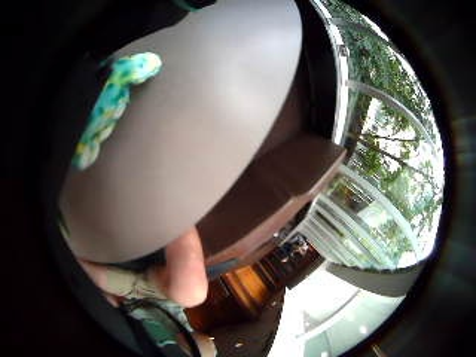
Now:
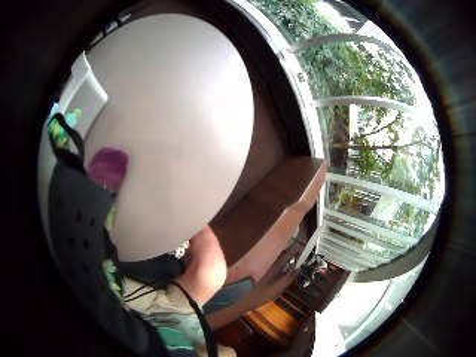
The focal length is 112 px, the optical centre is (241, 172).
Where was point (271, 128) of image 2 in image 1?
[294, 93]
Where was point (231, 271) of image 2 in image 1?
[215, 257]
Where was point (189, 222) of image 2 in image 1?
[153, 236]
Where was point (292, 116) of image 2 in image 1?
[322, 87]
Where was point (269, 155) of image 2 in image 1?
[284, 125]
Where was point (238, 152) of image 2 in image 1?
[257, 116]
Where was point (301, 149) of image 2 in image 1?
[322, 128]
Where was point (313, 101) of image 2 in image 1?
[348, 81]
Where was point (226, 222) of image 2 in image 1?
hidden
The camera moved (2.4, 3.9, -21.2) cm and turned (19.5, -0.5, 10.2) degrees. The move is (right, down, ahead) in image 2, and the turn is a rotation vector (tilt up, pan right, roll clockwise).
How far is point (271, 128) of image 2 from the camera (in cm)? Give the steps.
In image 1: (294, 93)
Lens distortion: too large to triangulate
Depth ~ 113.2 cm
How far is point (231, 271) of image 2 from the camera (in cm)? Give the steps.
In image 1: (215, 257)
Lens distortion: too large to triangulate
Depth ~ 54.8 cm
